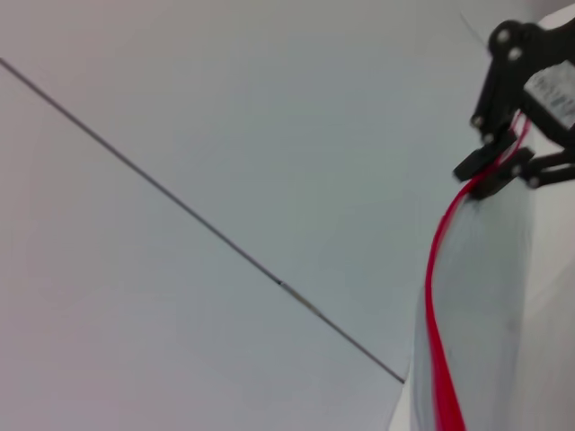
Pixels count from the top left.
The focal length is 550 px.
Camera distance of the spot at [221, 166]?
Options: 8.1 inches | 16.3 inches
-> 16.3 inches
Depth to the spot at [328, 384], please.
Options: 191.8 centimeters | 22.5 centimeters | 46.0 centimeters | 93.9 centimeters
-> 46.0 centimeters
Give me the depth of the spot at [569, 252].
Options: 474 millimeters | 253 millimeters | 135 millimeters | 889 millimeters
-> 474 millimeters
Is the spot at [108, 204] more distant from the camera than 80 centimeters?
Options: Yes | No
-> No
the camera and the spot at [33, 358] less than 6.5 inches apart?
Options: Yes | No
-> No
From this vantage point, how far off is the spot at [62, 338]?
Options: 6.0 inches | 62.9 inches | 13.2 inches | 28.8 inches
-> 13.2 inches
